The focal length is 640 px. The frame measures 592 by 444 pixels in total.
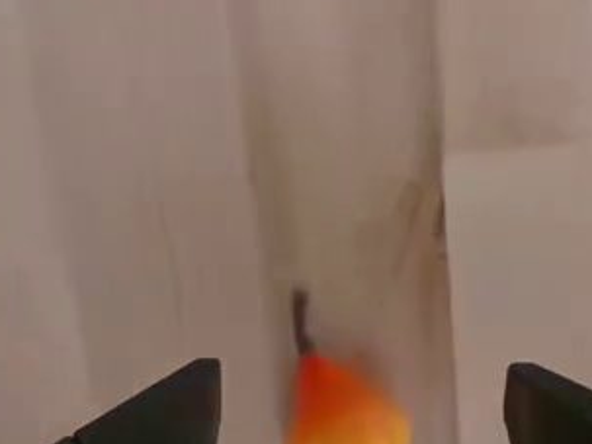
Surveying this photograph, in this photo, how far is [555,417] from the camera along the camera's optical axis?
86 mm

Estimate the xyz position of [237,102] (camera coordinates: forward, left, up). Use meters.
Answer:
(0.151, 0.013, 0.027)

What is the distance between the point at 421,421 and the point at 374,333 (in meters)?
0.028

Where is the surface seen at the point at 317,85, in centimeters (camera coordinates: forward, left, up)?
(15.1, -0.5, 3.2)

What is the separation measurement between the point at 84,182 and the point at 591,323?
13.1cm

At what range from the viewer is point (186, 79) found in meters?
0.150

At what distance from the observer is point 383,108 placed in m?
0.152

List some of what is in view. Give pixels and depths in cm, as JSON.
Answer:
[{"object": "small orange fruit", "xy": [344, 439], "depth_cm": 13.8}]

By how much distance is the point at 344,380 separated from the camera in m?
0.148

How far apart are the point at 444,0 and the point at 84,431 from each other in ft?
0.398

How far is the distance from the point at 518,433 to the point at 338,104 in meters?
0.085

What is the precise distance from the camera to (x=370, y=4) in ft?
0.488

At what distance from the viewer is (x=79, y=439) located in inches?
2.86

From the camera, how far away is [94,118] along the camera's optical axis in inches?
5.95

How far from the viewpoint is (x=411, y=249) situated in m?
0.157
